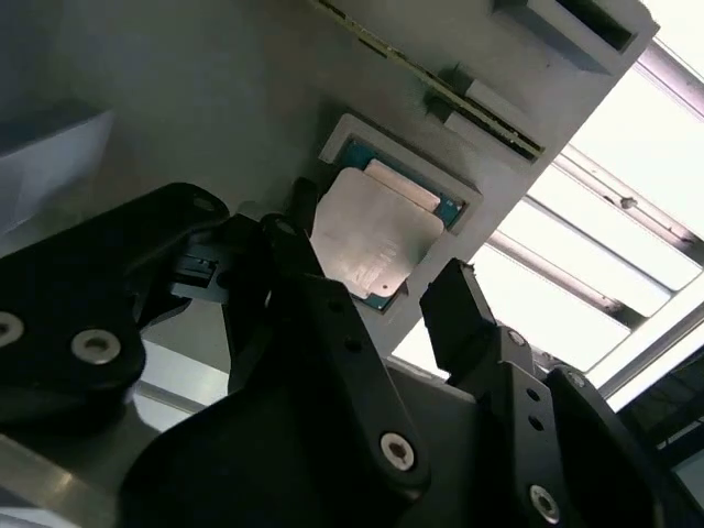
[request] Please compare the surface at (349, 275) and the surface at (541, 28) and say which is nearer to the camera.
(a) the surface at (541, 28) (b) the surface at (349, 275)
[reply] (a)
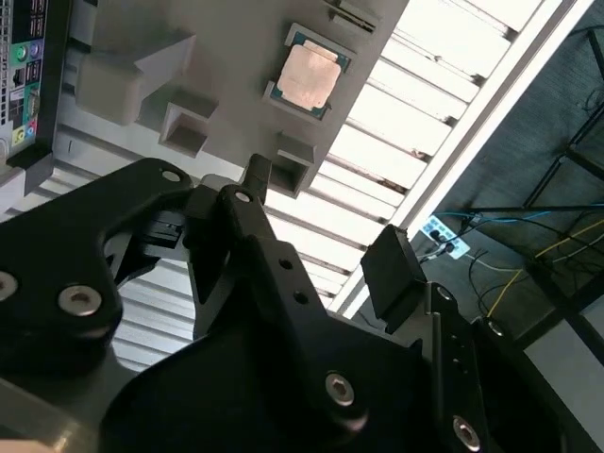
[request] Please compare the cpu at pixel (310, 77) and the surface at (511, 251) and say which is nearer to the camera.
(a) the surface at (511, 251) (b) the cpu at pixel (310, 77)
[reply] (b)
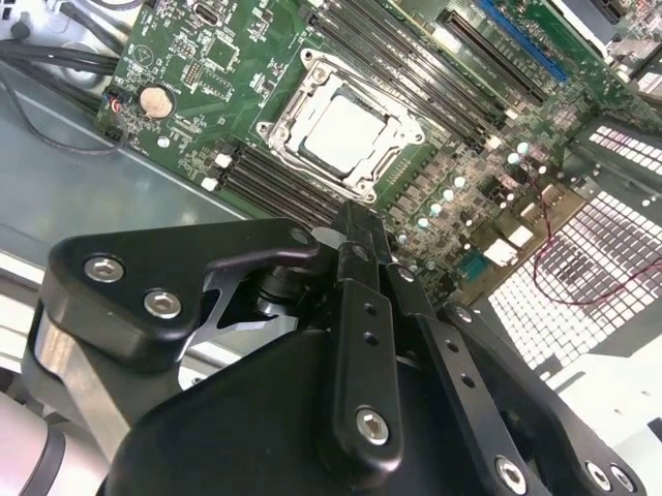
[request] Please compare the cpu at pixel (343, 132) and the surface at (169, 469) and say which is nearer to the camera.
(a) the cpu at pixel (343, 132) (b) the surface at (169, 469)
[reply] (b)
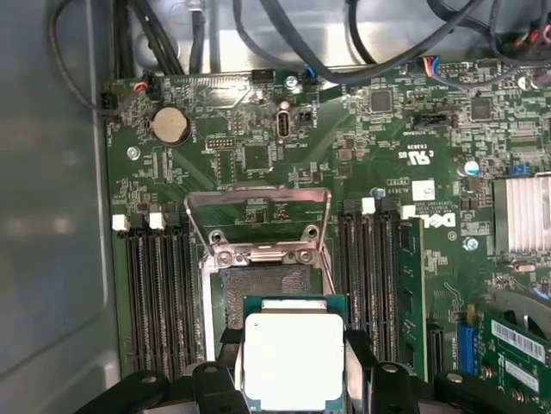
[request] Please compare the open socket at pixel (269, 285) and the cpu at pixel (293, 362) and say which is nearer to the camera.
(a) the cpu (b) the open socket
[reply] (a)
